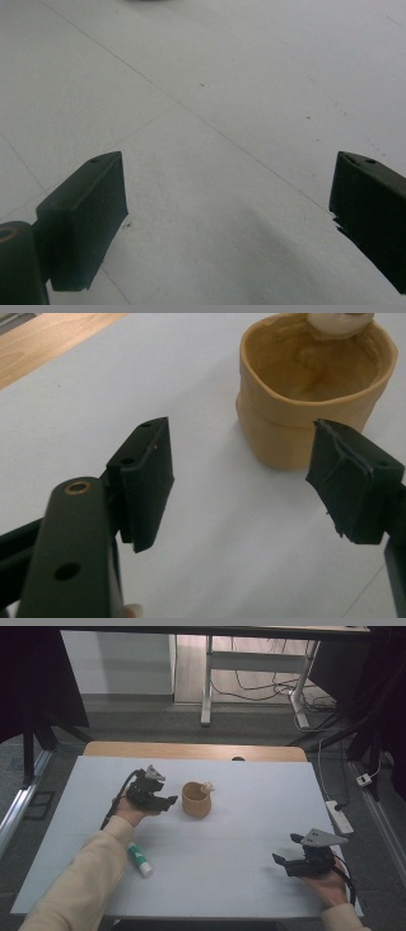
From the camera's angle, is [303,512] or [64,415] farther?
[64,415]

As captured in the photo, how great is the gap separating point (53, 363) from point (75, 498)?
0.752 ft

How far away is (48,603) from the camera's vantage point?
0.050 meters

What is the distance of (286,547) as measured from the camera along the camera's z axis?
168 millimetres

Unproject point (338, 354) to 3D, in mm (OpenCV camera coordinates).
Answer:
(83, -68, 163)

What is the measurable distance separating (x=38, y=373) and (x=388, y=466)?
27.8 centimetres

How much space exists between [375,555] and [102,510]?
0.538ft

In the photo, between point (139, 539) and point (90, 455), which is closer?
point (139, 539)

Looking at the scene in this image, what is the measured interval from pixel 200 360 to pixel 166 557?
16.4 centimetres

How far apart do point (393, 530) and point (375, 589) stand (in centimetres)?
10.3

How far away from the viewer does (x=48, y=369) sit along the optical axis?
0.253 m

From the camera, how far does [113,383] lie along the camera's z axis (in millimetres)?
239

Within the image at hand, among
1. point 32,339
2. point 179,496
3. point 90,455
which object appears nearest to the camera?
point 179,496

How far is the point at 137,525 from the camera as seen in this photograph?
0.285 feet

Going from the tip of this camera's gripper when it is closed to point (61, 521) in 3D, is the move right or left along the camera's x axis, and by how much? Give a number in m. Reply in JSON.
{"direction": "left", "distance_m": 0.046}

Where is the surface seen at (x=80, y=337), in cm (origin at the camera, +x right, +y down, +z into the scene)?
(-12.7, -13.3, 29.5)

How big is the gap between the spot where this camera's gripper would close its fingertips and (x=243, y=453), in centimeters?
9.3

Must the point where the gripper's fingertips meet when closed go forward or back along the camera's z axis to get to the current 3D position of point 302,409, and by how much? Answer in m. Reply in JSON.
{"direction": "forward", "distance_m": 0.019}

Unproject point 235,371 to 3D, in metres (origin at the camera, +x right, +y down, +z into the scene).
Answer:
(0.028, -0.079, 0.231)

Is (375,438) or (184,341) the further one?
(184,341)

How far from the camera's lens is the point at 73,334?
29.9 centimetres

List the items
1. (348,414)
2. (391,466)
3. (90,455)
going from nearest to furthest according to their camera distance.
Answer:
(391,466) → (348,414) → (90,455)

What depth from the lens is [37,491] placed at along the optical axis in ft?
0.665

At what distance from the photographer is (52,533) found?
0.213 ft

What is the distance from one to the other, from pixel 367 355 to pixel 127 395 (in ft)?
0.577

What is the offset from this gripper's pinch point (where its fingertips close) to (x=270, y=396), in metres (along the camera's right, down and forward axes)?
(0.019, -0.028, 0.022)

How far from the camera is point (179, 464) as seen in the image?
7.88 inches
